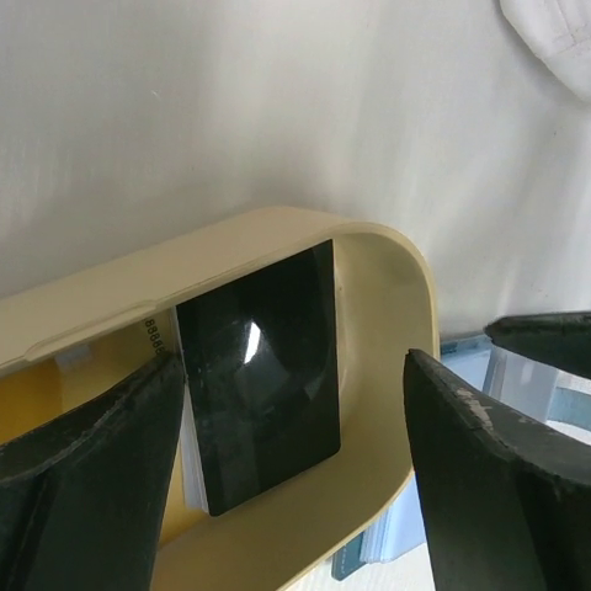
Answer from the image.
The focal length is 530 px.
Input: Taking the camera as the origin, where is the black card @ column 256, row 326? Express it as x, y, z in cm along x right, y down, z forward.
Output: -1.2, 0.8, 15.2
